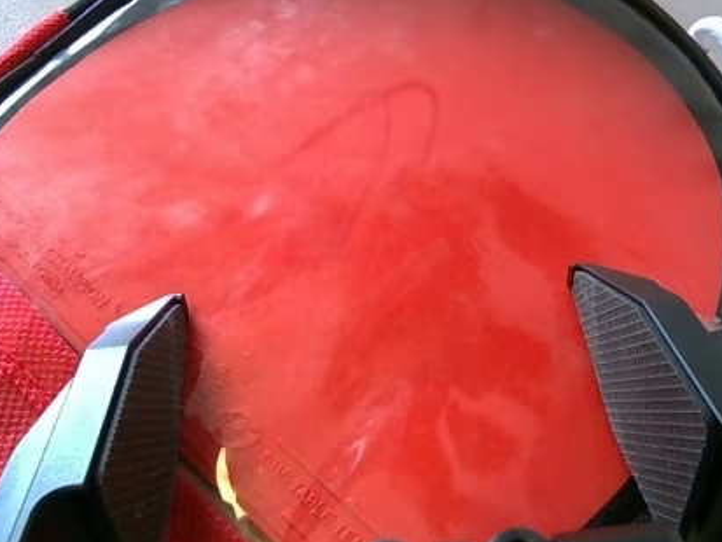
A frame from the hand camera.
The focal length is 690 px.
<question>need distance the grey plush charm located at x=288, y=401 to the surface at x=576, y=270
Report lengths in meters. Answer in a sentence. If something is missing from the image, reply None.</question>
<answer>None</answer>
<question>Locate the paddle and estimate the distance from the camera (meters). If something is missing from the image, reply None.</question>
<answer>x=376, y=247, 0.134 m</answer>
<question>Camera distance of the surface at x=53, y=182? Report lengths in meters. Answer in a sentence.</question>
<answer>The surface at x=53, y=182 lies at roughly 0.138 m from the camera.</answer>
